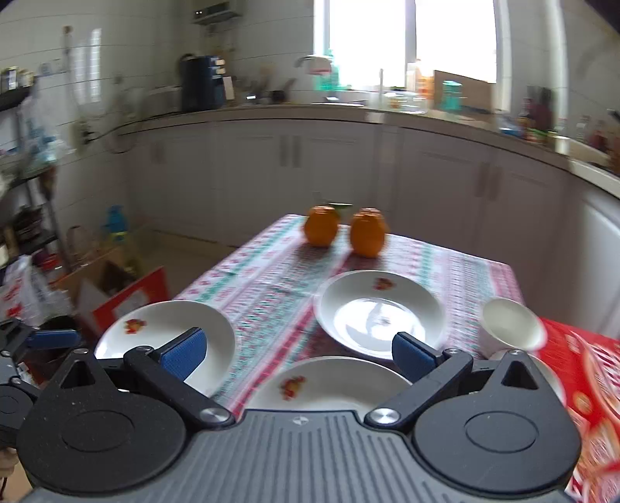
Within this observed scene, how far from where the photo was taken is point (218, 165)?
134.6cm

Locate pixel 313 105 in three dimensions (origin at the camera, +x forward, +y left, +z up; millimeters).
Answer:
(1023, -52, 638)

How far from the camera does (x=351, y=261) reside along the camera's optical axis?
1.772 feet

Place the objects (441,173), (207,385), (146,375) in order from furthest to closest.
1. (441,173)
2. (207,385)
3. (146,375)

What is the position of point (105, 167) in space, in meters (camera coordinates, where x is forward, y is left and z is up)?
(1.448, 1.228, 0.620)

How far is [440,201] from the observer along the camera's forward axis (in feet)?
3.406

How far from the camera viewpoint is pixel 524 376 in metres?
0.067

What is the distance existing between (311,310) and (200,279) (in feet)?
0.649

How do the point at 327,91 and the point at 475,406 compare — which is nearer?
the point at 475,406

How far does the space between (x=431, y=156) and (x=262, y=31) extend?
1.303 metres

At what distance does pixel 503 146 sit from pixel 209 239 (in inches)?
60.45

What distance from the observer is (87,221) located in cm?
142.2

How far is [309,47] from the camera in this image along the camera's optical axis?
131.0 centimetres

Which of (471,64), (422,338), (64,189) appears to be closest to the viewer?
(422,338)

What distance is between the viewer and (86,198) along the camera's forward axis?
138.1cm

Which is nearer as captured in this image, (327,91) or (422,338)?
(422,338)

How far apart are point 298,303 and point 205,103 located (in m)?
1.286

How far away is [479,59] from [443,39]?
230 millimetres

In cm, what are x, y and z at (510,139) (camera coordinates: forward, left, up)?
(77.1, -76.7, 46.3)

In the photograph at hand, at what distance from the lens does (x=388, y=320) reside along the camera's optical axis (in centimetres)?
39.3

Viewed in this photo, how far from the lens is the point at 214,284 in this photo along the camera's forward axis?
1.524ft

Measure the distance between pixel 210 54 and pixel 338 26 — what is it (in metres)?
0.857
